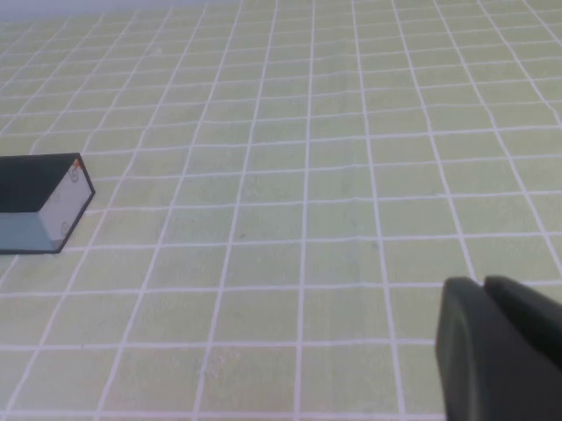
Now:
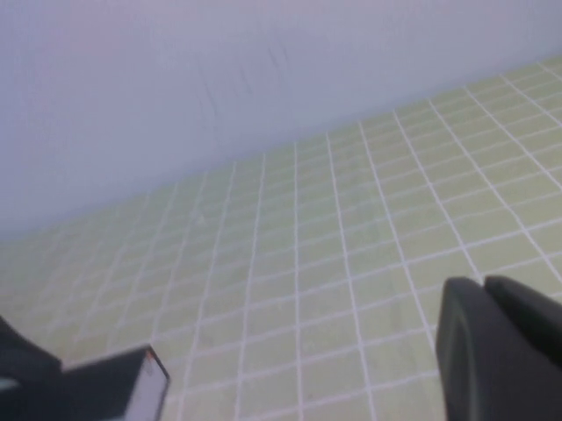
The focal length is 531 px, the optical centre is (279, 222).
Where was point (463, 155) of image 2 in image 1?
[452, 49]
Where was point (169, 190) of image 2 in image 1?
[127, 16]
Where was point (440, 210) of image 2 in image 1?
[416, 95]
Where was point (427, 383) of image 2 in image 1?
[365, 245]
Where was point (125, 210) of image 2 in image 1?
[73, 26]
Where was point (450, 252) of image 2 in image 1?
[417, 134]
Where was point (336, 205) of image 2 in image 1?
[309, 69]
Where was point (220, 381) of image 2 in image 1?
[150, 206]
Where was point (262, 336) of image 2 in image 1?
[203, 174]
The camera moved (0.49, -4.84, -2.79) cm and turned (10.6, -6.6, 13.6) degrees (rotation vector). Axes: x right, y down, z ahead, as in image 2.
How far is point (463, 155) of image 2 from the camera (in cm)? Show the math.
Same point in image 1: (452, 49)
Lens distortion: small
With the camera's turn undone = (452, 49) rotated by (-10.6, 6.6, -13.6) degrees = (477, 105)
Parallax in y = 105 - 155 = -50 px
Pixels from centre = 105 - 222 = -117 px
Depth = (focal length * move down - pixels from centre * move ahead) / parallax = (531 * (-4.84) - (-117) * (-2.79)) / (-50) = (-2570.04 - 326.43) / (-50) = -2896.47 / (-50) = 57.9 cm
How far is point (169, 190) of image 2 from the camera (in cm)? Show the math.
Same point in image 1: (127, 16)
Lens distortion: small
With the camera's turn undone = (127, 16) rotated by (-10.6, 6.6, -13.6) degrees = (167, 157)
Parallax in y = 157 - 190 = -33 px
Pixels from centre = 157 - 222 = -65 px
Depth = (focal length * move down - pixels from centre * move ahead) / parallax = (531 * (-4.84) - (-65) * (-2.79)) / (-33) = (-2570.04 - 181.35) / (-33) = -2751.39 / (-33) = 83.4 cm
